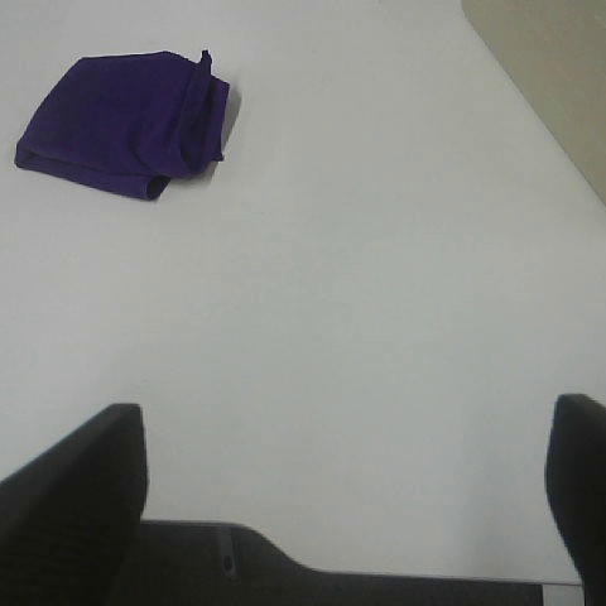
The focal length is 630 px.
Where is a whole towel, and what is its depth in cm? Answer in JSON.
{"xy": [125, 124], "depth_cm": 55.5}
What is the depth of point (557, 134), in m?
0.499
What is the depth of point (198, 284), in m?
0.481
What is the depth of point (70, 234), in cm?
51.6
